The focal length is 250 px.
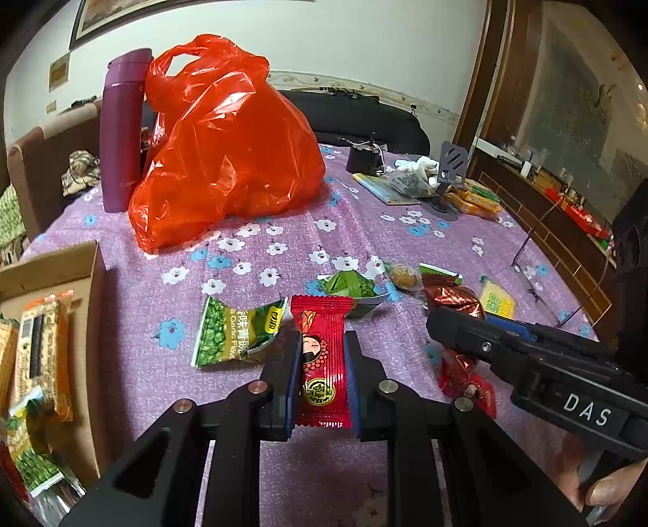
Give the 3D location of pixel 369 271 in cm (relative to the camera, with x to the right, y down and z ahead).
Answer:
(4.5, -0.1, 23.7)

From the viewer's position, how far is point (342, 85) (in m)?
1.255

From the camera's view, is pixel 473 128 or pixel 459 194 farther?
pixel 473 128

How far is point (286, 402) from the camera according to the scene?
75mm

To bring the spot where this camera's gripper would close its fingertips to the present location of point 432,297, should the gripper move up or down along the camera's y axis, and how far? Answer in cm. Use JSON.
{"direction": "up", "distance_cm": 2.2}

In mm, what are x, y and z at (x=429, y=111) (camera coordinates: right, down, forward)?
(762, -1154, 1385)

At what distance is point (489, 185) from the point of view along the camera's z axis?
106.1 cm

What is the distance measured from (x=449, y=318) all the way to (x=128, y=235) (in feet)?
1.030

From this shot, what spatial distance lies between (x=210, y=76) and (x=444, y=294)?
0.951 ft

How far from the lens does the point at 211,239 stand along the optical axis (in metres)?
0.240

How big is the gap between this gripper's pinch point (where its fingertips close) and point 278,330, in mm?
40

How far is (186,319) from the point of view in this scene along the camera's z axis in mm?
171

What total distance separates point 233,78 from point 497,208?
0.502 meters

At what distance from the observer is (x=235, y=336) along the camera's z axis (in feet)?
0.478

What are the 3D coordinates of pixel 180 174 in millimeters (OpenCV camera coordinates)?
(-137, -94, 198)

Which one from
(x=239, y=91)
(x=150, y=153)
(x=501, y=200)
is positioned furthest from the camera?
(x=501, y=200)

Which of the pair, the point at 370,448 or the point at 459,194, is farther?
the point at 459,194

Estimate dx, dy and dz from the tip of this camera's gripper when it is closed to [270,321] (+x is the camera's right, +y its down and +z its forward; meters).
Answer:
(-0.034, -0.003, 0.029)

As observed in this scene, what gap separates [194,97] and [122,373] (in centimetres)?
27.6

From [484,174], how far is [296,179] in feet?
4.301

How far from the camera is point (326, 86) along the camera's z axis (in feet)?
4.120

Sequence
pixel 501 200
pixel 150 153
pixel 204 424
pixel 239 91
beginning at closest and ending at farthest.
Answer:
1. pixel 204 424
2. pixel 239 91
3. pixel 150 153
4. pixel 501 200

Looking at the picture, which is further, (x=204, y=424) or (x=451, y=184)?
(x=451, y=184)

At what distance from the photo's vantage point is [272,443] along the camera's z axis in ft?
0.398

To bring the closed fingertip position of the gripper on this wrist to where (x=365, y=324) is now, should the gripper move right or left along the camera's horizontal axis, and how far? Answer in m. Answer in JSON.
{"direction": "right", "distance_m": 0.035}

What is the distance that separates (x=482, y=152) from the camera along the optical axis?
1086mm

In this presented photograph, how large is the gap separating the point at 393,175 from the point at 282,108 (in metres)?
0.234
